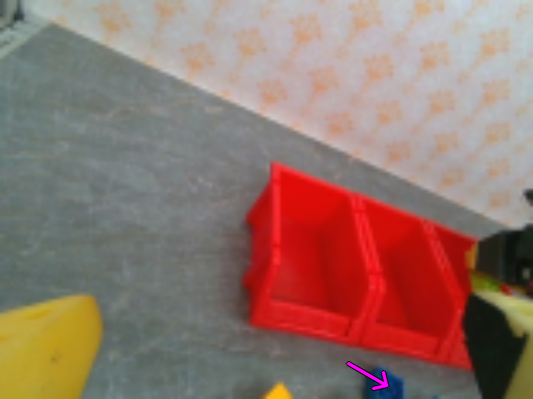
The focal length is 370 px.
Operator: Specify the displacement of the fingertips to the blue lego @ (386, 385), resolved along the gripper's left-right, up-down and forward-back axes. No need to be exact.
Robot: To get to the blue lego @ (386, 385): 110 mm to the right, 288 mm down and 178 mm forward.
